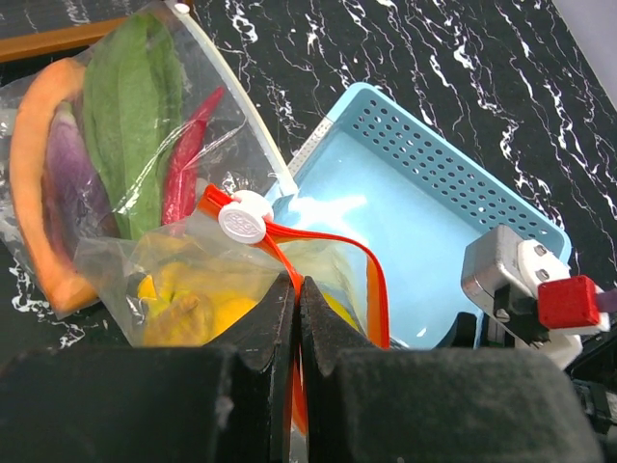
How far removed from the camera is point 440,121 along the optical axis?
0.511 m

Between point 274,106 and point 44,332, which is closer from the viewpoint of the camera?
point 44,332

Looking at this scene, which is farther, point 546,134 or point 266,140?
point 546,134

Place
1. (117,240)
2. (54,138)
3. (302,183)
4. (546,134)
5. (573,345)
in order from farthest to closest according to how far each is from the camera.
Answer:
(546,134) → (302,183) → (54,138) → (117,240) → (573,345)

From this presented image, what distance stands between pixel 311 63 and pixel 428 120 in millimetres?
172

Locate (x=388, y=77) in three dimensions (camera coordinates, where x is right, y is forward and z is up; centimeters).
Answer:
(11.7, 50.8, 21.1)

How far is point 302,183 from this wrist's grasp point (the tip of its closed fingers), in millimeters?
294

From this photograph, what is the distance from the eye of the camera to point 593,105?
593 millimetres

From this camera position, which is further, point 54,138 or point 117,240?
point 54,138

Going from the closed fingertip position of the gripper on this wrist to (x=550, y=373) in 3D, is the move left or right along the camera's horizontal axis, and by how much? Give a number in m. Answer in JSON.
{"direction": "right", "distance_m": 0.023}

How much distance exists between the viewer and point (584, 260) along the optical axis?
20.09 inches

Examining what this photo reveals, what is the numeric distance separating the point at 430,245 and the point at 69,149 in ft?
1.286

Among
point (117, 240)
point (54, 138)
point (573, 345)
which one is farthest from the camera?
point (54, 138)

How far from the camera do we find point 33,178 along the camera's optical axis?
1.096ft

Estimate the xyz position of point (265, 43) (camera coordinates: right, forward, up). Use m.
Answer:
(-0.045, 0.476, 0.241)

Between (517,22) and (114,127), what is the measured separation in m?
0.625

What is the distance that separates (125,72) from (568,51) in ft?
2.203

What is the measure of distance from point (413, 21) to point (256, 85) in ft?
0.876

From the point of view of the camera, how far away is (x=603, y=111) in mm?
594

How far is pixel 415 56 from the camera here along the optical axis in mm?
529

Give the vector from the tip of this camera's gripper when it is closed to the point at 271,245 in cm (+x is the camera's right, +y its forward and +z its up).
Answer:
(-0.8, -2.1, 1.5)

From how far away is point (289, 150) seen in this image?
0.445 meters

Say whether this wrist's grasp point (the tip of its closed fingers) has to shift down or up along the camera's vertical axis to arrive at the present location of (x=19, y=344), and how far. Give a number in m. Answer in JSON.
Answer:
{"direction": "down", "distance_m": 0.080}

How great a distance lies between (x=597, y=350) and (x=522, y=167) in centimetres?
25.2

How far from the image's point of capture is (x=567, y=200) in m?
0.530

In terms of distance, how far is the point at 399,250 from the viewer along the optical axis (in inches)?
17.44

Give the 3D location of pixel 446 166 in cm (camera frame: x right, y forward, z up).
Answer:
(16.2, 41.9, 7.5)
